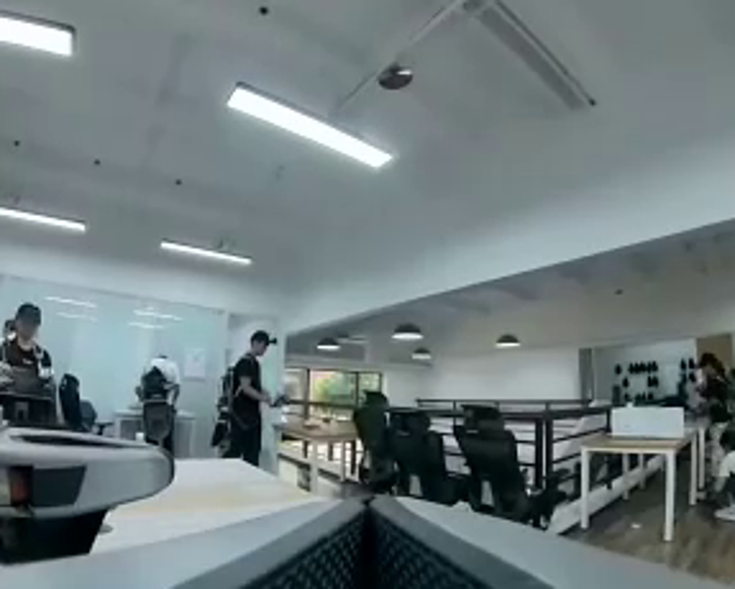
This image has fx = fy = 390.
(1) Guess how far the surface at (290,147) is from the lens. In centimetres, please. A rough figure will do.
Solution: 397 centimetres.
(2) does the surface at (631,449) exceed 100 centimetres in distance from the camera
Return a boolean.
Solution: True
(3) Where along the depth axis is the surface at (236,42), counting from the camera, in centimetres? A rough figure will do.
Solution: 262 centimetres.
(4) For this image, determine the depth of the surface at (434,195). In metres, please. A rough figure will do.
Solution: 4.16 metres.
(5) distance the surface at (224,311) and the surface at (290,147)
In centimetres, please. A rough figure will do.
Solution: 295 centimetres.
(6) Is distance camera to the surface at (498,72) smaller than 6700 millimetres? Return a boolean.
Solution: True
